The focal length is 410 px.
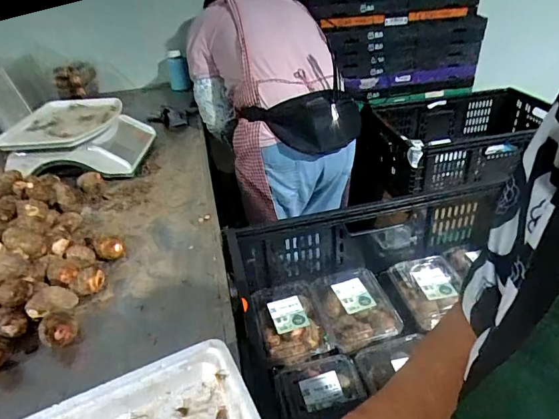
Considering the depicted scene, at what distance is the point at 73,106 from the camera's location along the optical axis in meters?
1.066

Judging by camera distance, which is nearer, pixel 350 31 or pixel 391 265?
pixel 391 265

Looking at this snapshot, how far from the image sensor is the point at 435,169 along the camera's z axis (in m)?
1.154

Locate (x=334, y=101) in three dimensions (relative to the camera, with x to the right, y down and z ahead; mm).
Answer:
(137, -266, 991)

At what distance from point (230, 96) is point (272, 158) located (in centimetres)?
22.2

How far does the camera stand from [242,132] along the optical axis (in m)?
1.028

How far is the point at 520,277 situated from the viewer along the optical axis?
224 mm

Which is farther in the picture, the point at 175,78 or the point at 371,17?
the point at 175,78

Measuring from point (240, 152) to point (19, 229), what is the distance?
520 mm

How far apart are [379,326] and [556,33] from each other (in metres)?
1.411

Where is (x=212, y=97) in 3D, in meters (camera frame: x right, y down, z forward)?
(-0.179, -0.303, 1.102)

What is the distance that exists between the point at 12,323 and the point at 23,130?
591 mm

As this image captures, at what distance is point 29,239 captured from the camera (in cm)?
68.6

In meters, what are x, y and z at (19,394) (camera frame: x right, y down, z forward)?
(-0.329, 0.235, 0.529)

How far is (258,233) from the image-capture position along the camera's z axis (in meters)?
0.750

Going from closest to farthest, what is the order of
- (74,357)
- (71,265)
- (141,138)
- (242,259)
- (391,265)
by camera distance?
(74,357), (71,265), (242,259), (391,265), (141,138)

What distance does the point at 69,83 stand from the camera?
1.322 metres

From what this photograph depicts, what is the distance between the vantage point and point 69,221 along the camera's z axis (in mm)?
801

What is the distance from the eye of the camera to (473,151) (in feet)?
3.773

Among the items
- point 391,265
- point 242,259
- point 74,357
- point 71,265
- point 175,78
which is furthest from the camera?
point 175,78

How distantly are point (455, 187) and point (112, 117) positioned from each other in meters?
0.980

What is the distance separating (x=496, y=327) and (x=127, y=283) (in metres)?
0.583

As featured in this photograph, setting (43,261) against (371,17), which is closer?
(43,261)
